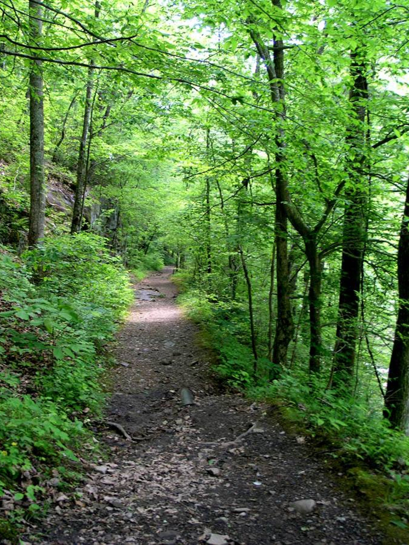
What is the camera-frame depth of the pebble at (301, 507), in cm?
403.9
